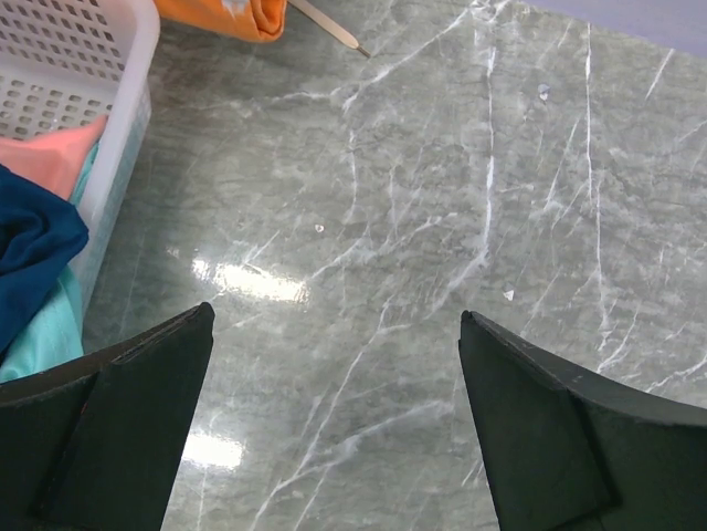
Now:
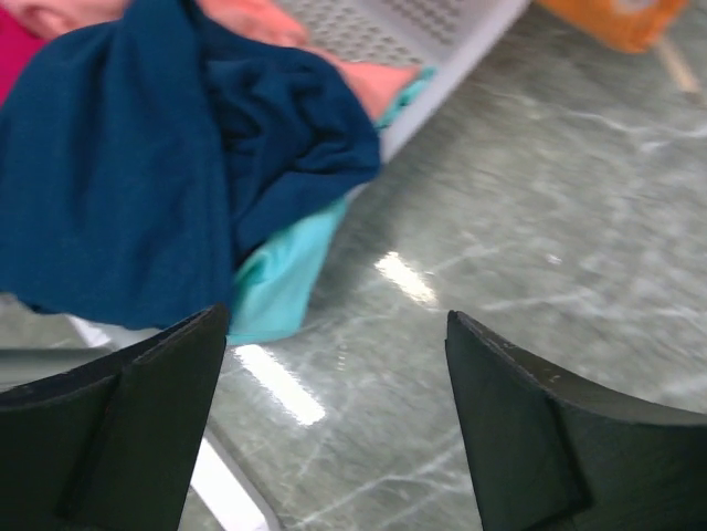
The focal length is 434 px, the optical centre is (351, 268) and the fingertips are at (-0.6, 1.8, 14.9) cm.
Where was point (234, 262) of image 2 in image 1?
out of view
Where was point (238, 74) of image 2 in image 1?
out of view
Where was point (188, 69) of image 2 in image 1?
out of view
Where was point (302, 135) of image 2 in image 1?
out of view
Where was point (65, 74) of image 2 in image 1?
out of view
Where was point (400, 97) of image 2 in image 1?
[92, 154]
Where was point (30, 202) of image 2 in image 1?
out of view
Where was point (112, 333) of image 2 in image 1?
out of view
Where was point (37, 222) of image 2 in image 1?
out of view
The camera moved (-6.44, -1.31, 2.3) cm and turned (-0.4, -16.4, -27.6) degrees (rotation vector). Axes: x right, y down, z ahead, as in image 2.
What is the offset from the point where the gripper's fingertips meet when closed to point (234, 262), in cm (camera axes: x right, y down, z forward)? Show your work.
Match in image 1: out of view, so can't triangulate
Depth ≈ 22.7 cm
Right of the camera = (x − centre x) × depth ÷ focal length = (234 − 351) × 22.7 ÷ 434 = -6.1 cm
Down from the camera = (y − centre y) × depth ÷ focal length = (262 − 268) × 22.7 ÷ 434 = -0.3 cm
From the fingertips = (right, down, depth) − fingertips = (-6.1, -0.3, 22.7) − (-0.6, 1.8, 14.9) = (-5.5, -2.1, 7.8) cm
If I closed now, would that point be between the fingertips? no
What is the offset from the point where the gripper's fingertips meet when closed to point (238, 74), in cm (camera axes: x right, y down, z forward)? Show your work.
Match in image 1: out of view, so can't triangulate
Depth ≈ 22.8 cm
Right of the camera = (x − centre x) × depth ÷ focal length = (238 − 351) × 22.8 ÷ 434 = -5.9 cm
Down from the camera = (y − centre y) × depth ÷ focal length = (74 − 268) × 22.8 ÷ 434 = -10.2 cm
From the fingertips = (right, down, depth) − fingertips = (-5.9, -10.2, 22.8) − (-0.6, 1.8, 14.9) = (-5.3, -12.0, 7.9) cm
If I closed now, would that point be between the fingertips? no
